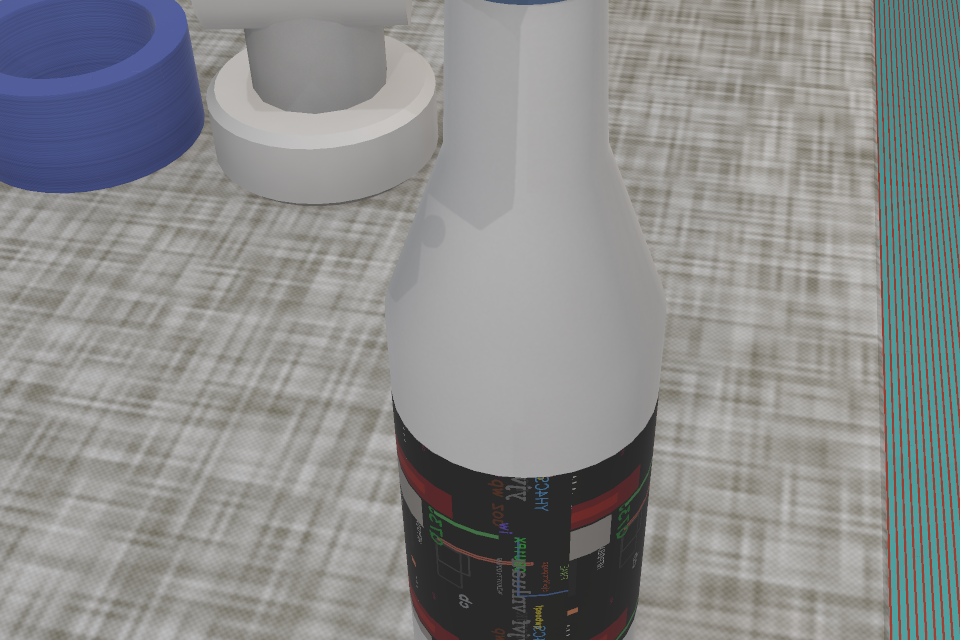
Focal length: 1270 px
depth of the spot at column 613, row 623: 31.1 centimeters
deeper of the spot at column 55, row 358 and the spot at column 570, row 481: the spot at column 55, row 358
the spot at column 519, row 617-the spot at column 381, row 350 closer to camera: the spot at column 519, row 617
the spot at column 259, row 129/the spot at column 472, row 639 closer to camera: the spot at column 472, row 639
